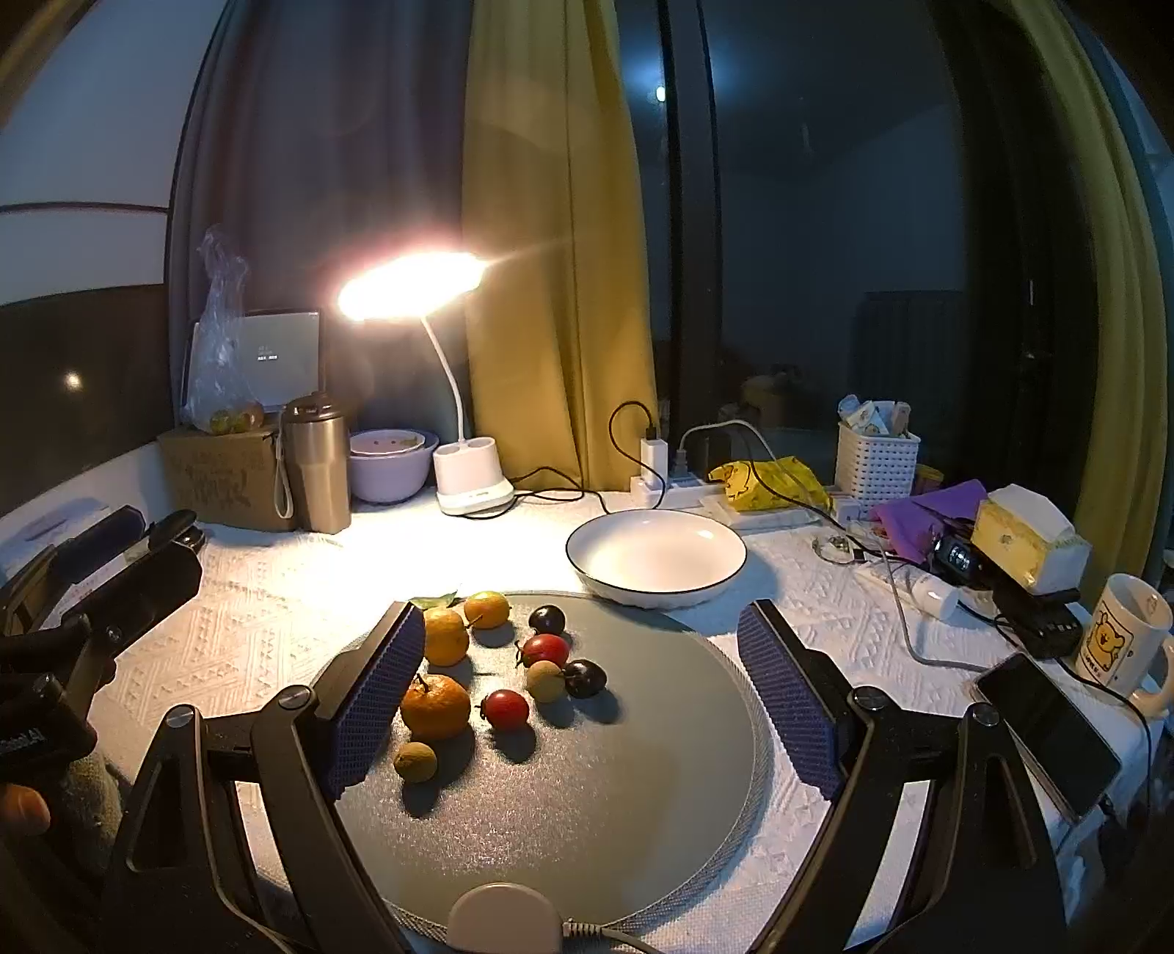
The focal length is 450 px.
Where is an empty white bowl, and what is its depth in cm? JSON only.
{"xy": [655, 560], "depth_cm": 45.8}
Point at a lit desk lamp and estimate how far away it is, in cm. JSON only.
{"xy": [412, 283], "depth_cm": 43.1}
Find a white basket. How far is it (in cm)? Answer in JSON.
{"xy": [877, 459], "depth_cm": 49.0}
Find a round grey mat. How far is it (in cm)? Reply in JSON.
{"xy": [661, 771], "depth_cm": 21.7}
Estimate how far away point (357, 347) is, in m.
0.63
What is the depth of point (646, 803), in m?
0.20
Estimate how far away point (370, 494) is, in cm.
57.7
